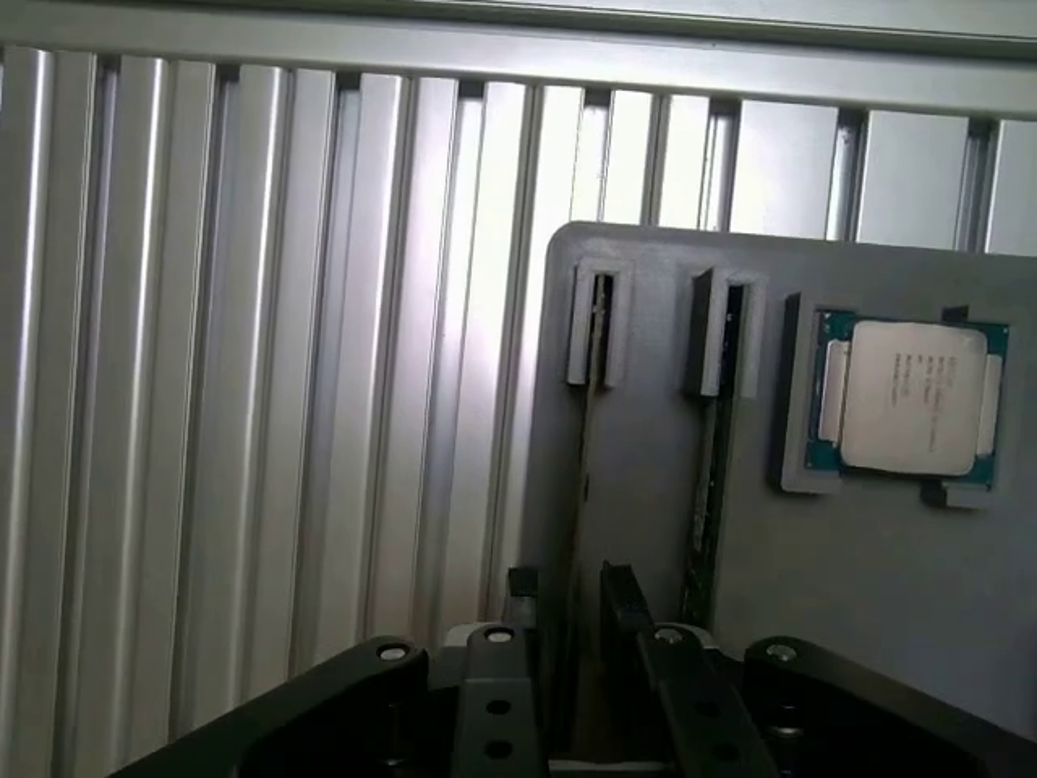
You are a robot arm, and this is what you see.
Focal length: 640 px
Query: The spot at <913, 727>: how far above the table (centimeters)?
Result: 12.4 cm.
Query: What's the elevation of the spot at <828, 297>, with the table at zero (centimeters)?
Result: 1.5 cm.
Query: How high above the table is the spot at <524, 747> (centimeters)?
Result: 13.1 cm.
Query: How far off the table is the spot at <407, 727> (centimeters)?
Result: 11.0 cm.
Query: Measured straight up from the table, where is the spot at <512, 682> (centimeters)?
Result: 11.5 cm.
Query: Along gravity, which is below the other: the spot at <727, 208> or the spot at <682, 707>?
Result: The spot at <727, 208>.
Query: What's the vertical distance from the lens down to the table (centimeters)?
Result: 20.5 cm.
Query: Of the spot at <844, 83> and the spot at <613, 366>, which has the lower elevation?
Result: The spot at <844, 83>.
